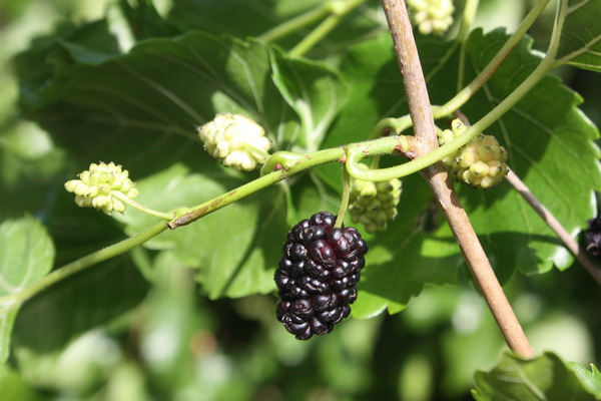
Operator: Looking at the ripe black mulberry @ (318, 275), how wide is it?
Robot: Around 0.014 m, I'd say.
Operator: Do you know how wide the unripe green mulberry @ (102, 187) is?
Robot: Just about 0.009 m.
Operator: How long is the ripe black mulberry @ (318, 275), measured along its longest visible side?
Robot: I'd put the ripe black mulberry @ (318, 275) at 0.023 m.
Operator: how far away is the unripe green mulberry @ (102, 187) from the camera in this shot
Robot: Around 0.191 m.
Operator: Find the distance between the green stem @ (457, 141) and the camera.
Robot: About 0.184 m.
